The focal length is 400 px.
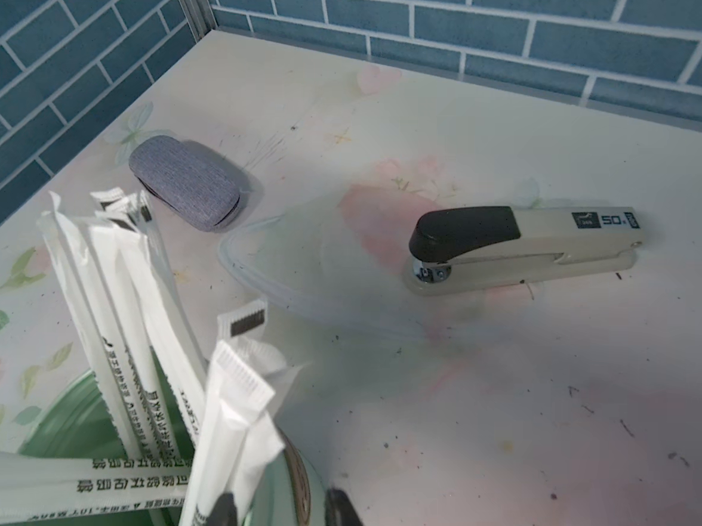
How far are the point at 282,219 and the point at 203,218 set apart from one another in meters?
0.08

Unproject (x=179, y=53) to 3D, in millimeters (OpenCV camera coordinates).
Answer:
(-289, -328, 644)

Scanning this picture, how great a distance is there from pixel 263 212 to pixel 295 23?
1.044ft

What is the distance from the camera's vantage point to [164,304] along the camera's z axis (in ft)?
0.38

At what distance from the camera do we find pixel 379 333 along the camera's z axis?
0.32 metres

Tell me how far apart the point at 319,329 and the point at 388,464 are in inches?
4.11

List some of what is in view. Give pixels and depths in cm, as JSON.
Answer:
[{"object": "stapler", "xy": [523, 244], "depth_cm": 30.2}, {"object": "grey fabric case", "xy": [185, 179], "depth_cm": 38.5}]

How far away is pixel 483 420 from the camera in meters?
0.28

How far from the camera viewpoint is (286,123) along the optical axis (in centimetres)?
47.0

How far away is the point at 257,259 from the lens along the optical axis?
1.214 ft

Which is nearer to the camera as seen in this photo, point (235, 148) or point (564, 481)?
point (564, 481)

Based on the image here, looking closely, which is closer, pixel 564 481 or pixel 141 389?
pixel 141 389

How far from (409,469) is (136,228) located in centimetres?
22.9

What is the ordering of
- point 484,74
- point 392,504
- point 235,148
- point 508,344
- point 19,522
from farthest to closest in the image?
point 484,74, point 235,148, point 508,344, point 392,504, point 19,522

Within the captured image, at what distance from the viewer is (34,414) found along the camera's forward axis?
30.5 cm

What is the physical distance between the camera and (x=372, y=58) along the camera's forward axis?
542mm

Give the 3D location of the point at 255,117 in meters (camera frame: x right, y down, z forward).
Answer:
(-0.117, -0.164, 0.482)

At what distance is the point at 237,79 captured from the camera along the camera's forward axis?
53.0 cm
